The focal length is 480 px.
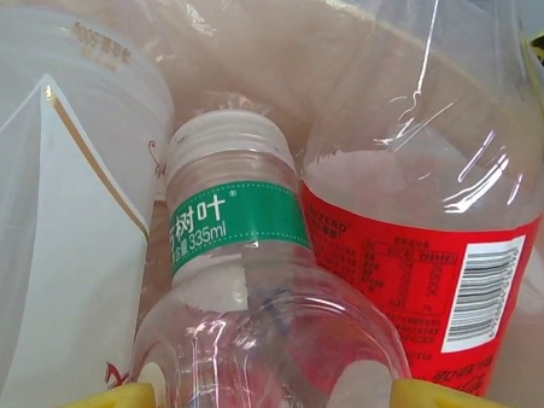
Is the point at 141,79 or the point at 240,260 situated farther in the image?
the point at 141,79

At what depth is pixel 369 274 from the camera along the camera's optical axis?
0.123m

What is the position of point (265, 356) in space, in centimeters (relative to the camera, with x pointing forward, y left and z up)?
(9.3, 0.1, -3.1)

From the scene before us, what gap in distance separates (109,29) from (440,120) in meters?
0.096

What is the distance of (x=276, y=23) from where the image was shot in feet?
0.510

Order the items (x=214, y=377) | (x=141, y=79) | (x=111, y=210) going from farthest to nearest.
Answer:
(x=141, y=79)
(x=111, y=210)
(x=214, y=377)

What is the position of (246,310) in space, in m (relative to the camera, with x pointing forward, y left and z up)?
(0.099, 0.005, -0.023)

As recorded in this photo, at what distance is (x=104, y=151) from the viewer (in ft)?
0.391

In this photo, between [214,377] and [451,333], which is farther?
[451,333]

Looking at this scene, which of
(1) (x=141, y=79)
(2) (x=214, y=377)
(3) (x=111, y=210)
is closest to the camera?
(2) (x=214, y=377)

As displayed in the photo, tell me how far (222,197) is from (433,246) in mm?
55

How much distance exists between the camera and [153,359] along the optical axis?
98mm

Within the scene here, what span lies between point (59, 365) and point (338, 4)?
0.420 feet

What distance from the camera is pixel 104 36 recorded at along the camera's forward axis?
13.1cm

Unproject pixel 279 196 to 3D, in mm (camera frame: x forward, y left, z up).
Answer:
(130, -2, 2)

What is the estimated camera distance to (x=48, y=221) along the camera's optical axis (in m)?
0.104

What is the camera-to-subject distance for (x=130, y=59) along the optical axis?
0.136 metres

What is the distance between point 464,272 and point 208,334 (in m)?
0.067

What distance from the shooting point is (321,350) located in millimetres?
96

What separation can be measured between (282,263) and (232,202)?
23 mm

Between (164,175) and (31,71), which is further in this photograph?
(164,175)

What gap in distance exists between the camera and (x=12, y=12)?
0.127m

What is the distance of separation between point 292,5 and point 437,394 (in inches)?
4.78
